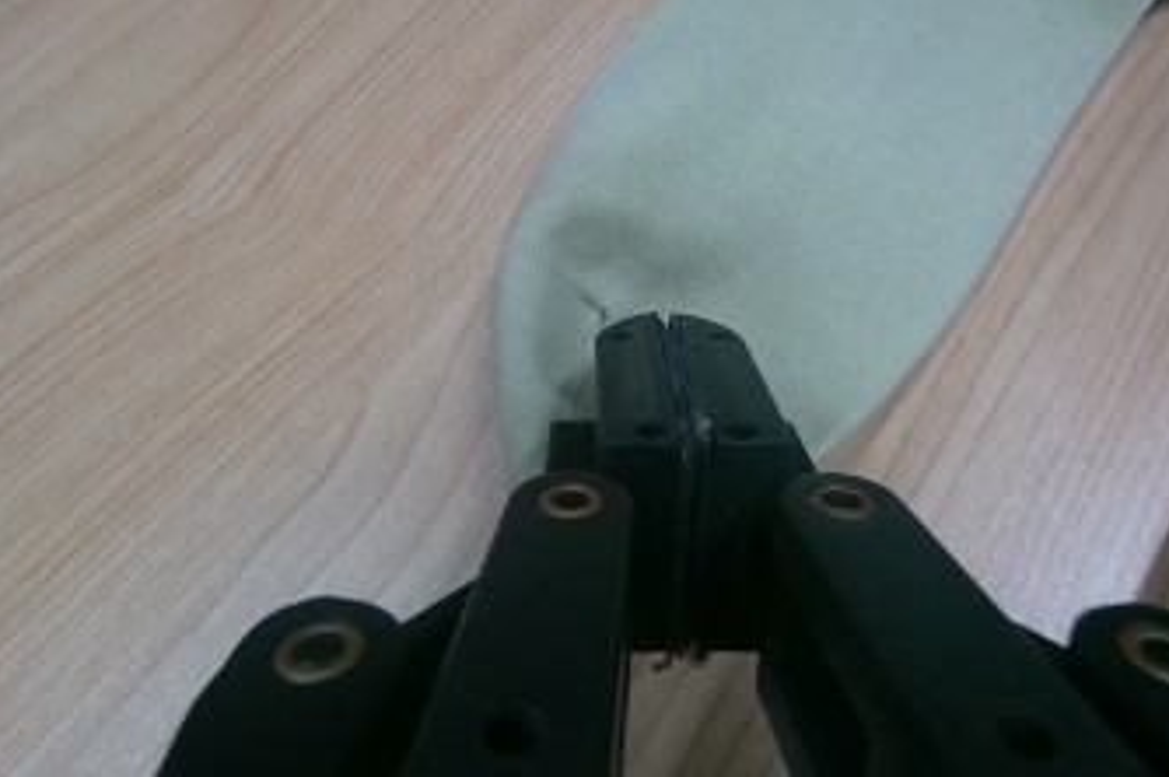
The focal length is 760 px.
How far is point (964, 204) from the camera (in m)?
0.127
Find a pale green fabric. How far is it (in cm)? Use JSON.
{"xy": [820, 120], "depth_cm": 12.3}
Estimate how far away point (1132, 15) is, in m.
0.144
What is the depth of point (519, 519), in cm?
7.1
